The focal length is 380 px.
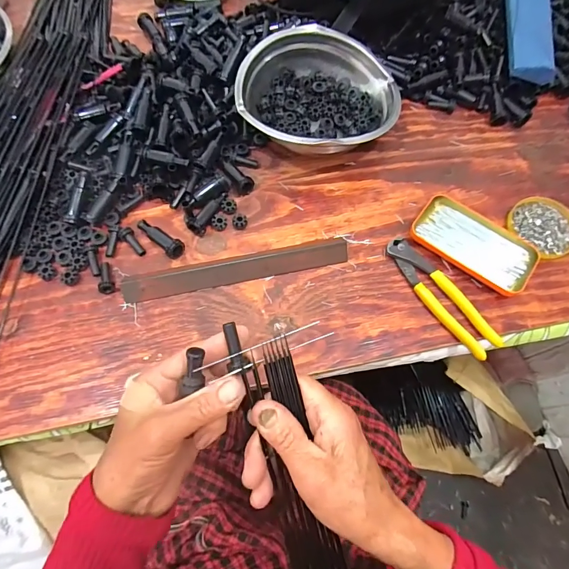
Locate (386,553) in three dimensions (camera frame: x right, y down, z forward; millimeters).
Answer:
(65, 173, 246)

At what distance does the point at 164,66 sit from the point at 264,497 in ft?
1.872

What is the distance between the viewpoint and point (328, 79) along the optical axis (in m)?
0.557

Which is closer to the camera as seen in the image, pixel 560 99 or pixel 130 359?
pixel 130 359

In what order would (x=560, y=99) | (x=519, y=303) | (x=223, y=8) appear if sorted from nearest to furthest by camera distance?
1. (x=519, y=303)
2. (x=560, y=99)
3. (x=223, y=8)

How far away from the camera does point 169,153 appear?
494mm

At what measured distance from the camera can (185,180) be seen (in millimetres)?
496

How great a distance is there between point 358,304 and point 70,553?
33.5 cm

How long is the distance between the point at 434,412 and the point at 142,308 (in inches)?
34.79

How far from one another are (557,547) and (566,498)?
0.129 meters

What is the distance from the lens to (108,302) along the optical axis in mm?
442

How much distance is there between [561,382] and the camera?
3.451ft

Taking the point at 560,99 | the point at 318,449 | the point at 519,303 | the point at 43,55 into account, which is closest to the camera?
the point at 318,449

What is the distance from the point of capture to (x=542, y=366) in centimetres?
110.5

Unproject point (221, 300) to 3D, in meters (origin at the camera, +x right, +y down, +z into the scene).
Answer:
(-0.074, 0.019, 0.444)

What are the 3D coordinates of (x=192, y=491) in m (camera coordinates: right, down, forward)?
(-0.114, 0.259, 0.477)

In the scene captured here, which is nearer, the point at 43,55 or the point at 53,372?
the point at 53,372

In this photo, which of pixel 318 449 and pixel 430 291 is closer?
pixel 318 449

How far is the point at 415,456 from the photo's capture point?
43.68 inches

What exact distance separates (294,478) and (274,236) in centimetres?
29.6

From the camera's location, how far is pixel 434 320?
0.442 metres

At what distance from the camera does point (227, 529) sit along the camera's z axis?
0.424 meters

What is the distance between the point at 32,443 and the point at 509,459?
1.060 meters
